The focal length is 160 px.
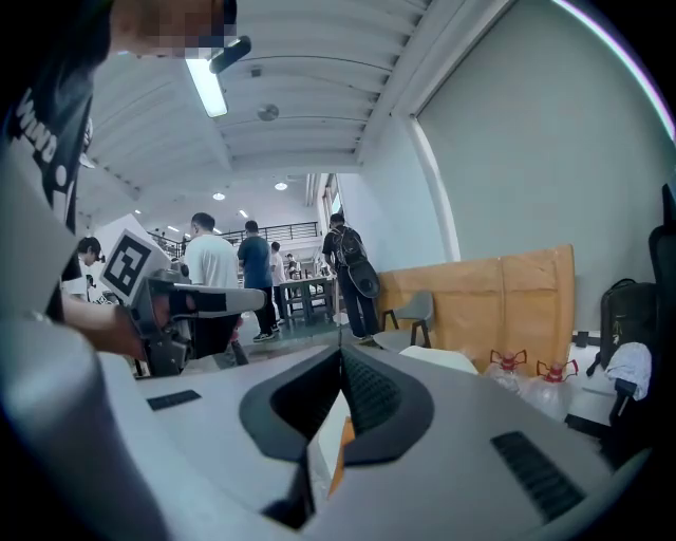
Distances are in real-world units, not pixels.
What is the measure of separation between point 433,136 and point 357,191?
1649 mm

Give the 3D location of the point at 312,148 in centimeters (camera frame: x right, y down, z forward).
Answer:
(-41.6, -174.9, 206.6)

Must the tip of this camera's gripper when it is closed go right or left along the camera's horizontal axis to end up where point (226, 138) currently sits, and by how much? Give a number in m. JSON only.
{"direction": "left", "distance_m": 1.425}

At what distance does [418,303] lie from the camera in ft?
4.433

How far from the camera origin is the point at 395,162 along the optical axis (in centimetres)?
153.9

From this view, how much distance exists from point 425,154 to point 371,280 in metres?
1.441

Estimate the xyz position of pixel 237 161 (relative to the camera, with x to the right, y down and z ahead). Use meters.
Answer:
(-1.504, -1.515, 1.846)

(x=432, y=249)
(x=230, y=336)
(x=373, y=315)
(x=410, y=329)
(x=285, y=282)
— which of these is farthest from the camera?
(x=285, y=282)

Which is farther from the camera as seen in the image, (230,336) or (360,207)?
(360,207)

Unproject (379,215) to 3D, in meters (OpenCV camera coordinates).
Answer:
(0.548, -0.677, 2.086)

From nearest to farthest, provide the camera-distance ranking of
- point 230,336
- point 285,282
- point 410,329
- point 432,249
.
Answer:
point 230,336 → point 432,249 → point 410,329 → point 285,282

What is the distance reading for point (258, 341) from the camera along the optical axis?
1.968 meters

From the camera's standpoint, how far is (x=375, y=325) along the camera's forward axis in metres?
1.830

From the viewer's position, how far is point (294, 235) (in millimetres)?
4446

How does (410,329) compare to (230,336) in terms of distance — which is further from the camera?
(410,329)

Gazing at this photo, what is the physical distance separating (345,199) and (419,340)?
3045 mm

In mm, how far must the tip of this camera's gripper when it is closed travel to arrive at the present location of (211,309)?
132

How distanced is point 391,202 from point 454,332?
1.507 metres

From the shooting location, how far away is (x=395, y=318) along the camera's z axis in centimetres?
151.6

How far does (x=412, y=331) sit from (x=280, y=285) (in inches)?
83.28

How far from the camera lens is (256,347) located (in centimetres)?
184.9

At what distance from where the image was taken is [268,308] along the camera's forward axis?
2251 mm

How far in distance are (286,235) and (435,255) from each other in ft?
13.206

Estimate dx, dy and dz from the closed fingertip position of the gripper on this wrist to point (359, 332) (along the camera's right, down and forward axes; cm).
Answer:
(25.6, 79.6, 177.4)

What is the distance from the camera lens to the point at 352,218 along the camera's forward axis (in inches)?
121.35

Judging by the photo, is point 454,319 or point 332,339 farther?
point 332,339

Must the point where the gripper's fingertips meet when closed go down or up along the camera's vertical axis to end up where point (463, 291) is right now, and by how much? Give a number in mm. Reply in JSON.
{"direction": "down", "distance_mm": 139}
